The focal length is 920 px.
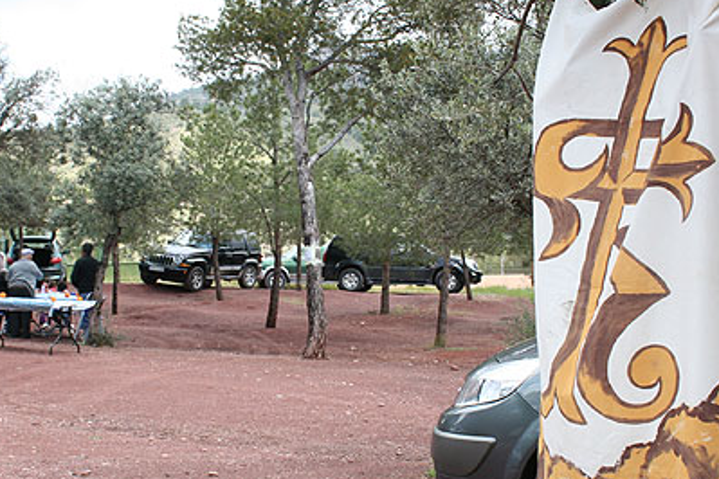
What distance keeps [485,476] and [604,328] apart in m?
1.82

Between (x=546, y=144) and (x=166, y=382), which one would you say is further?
(x=166, y=382)

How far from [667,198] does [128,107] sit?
1847 cm

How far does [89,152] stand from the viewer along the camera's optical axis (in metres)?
20.4

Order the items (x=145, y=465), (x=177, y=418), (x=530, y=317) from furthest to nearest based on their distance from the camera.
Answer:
(x=530, y=317)
(x=177, y=418)
(x=145, y=465)

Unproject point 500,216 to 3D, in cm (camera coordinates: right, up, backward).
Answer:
(216, 34, -1431)

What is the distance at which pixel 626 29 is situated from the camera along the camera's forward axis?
334cm

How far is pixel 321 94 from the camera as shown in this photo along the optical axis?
1858 cm

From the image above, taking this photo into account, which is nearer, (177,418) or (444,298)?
(177,418)

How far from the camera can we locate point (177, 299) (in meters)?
29.2

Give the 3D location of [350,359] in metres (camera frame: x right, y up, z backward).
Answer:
(-0.18, -2.36, -18.12)

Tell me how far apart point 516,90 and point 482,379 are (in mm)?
6674

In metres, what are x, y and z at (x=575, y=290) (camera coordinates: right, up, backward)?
(0.78, -0.19, -3.35)

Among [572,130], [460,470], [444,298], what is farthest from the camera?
[444,298]

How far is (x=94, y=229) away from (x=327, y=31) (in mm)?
7692

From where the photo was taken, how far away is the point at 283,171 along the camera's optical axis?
2465 cm

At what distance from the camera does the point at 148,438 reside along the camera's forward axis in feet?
27.2

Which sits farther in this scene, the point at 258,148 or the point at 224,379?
the point at 258,148

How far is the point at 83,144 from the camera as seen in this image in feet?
66.9

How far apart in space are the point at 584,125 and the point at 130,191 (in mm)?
17709

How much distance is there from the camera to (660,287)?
2.99m

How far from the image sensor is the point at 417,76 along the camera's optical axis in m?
14.6

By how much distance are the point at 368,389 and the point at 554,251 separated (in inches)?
355
